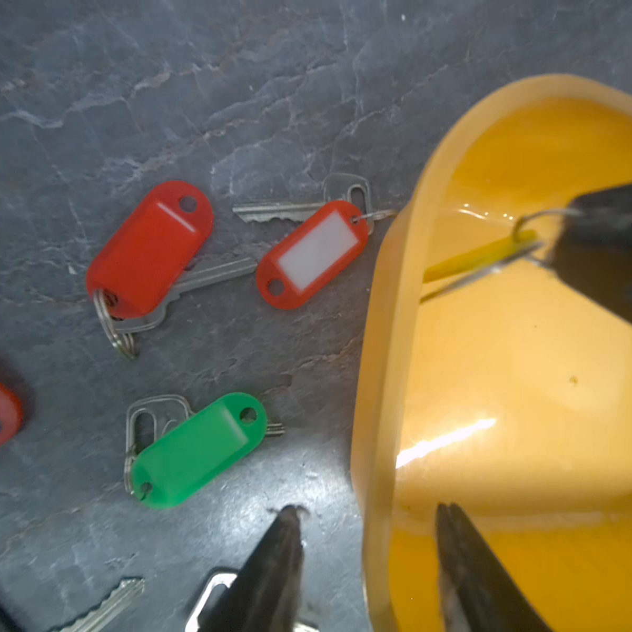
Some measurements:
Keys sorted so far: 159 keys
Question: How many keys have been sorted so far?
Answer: 159 keys

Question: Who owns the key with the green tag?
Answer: The photo can't show who owns that key.

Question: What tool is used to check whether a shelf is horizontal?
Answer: A spirit level

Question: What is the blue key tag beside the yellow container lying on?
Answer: No tag there is blue; the nearby ones are red and green, on a grey surface.

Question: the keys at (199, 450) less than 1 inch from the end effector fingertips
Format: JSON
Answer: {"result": false}

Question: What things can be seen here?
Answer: There are several keys, red and green key tags, a yellow container with a yellow item and a dark object in it, and dark gripper fingers on a grey marbled surface.

